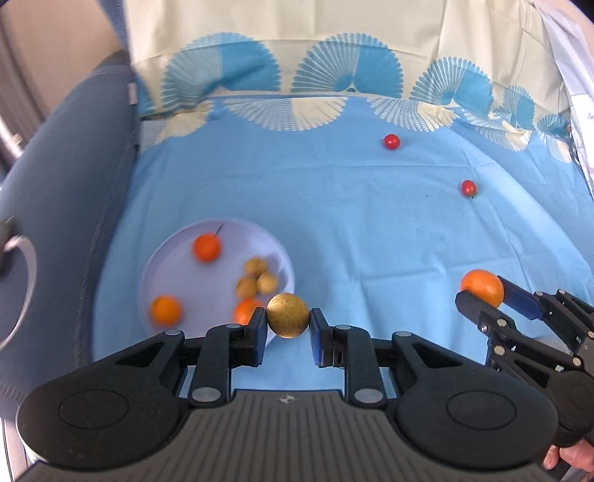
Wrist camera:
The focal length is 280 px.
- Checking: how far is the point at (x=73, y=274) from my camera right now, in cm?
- It's roughly 27.1cm from the lens.
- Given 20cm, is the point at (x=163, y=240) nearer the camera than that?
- no
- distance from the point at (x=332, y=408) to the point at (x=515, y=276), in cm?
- Close to 45.2cm.
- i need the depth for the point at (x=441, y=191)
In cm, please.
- Around 42.3cm.
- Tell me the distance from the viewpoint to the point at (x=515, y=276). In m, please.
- That's 0.336m.
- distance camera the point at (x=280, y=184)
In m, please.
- Approximately 0.423m.
